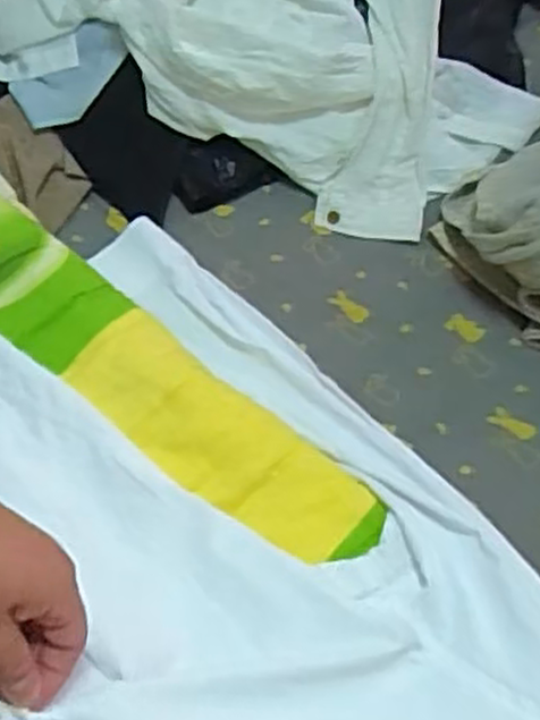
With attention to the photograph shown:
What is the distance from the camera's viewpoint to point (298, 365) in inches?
31.11

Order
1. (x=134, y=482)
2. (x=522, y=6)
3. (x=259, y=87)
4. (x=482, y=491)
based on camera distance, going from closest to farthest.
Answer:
1. (x=134, y=482)
2. (x=482, y=491)
3. (x=259, y=87)
4. (x=522, y=6)

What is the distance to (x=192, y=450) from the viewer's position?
0.663m

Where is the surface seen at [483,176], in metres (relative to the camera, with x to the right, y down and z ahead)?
(0.228, -0.198, 0.901)

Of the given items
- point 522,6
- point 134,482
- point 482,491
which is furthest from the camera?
point 522,6

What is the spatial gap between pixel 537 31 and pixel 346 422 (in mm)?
662

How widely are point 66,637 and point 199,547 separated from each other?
0.141 meters

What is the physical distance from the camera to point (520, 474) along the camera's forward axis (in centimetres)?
78.9

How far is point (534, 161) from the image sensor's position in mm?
828

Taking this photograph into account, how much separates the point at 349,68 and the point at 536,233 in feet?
0.884

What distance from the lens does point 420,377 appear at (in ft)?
2.739

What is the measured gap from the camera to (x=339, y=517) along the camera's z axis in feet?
2.153

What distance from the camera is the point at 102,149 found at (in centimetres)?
93.2

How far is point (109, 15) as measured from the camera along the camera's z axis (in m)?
0.900

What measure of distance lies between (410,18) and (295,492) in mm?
567

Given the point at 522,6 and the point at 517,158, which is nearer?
the point at 517,158

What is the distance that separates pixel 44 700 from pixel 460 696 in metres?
0.257

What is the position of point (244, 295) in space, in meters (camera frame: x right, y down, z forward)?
(-0.027, -0.068, 0.862)

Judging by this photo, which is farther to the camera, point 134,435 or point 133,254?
point 133,254

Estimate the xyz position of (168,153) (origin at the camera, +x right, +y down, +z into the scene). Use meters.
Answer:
(-0.115, -0.234, 0.929)

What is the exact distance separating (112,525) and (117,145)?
18.94 inches

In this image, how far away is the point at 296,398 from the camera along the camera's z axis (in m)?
0.759

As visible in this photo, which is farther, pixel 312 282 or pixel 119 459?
pixel 312 282
